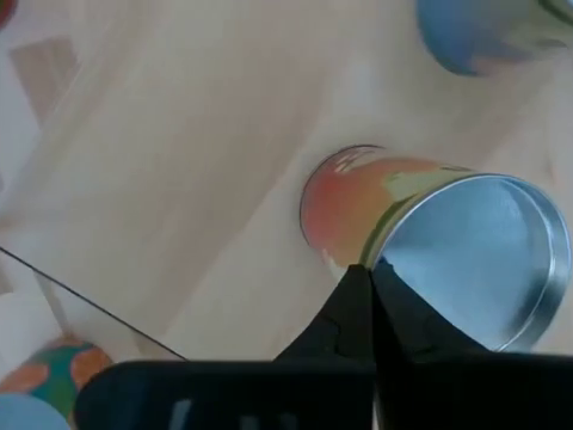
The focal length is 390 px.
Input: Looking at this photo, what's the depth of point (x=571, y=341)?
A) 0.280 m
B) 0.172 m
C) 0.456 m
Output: A
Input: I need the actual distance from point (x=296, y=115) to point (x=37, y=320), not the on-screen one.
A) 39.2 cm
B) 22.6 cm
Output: B
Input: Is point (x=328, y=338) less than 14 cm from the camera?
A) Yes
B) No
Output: A
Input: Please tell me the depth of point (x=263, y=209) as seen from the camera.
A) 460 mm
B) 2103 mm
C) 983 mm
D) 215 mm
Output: D
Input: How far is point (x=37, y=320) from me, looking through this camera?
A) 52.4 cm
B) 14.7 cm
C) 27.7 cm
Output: C
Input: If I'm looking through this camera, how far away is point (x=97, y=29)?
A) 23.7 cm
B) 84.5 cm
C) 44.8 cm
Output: A
